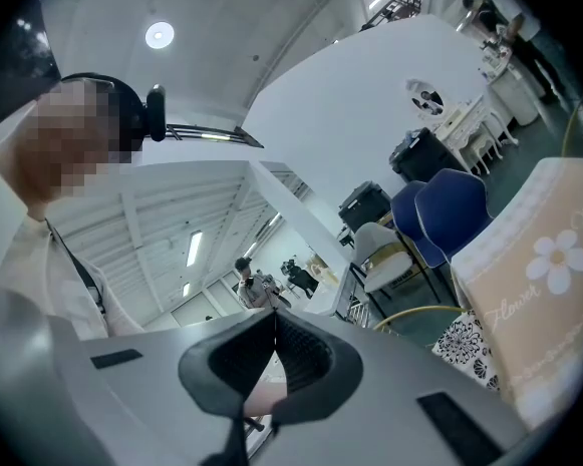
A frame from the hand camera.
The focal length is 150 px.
The straight-line distance between the surface at 347,292 and the surface at 248,208 is 2.5 metres.
The estimated depth of the surface at 379,189 from the camera is 1.5 metres.
Between the surface at 253,200 and the surface at 378,253, the one closer to the camera is the surface at 378,253.
In this image, the depth of the surface at 248,208 is roughly 3.1 metres.
